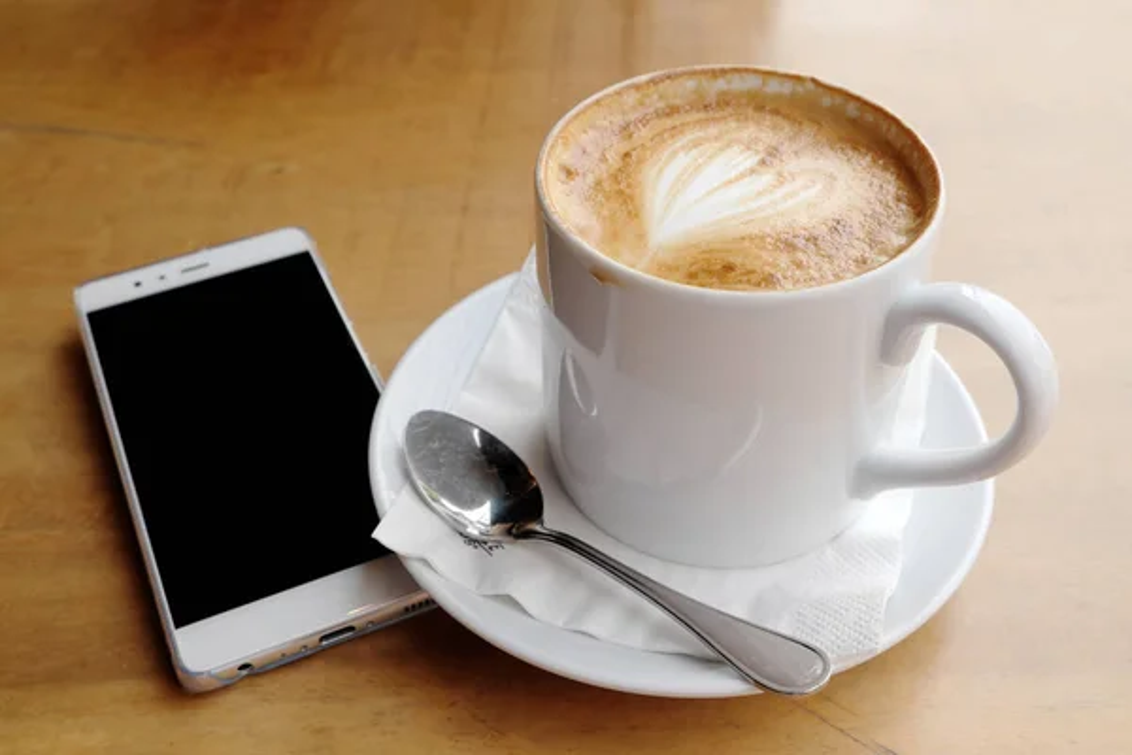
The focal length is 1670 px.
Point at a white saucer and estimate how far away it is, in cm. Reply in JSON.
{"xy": [625, 667], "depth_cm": 36.4}
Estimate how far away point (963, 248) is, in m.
0.512
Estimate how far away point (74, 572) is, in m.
0.415
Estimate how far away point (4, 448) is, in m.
0.450
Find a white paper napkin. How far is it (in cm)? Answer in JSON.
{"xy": [612, 610], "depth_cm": 37.8}
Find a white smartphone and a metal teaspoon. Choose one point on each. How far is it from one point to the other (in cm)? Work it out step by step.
White smartphone: pixel (246, 452), depth ≈ 43.8 cm
Metal teaspoon: pixel (519, 514), depth ≈ 40.1 cm
Difference in the image plane ≈ 7.4 cm
Depth difference = 43.8 − 40.1 = 3.7 cm
Straight-line distance = √(difference in the image plane² + depth difference²) = √(7.4² + 3.7²) = 8.3 cm
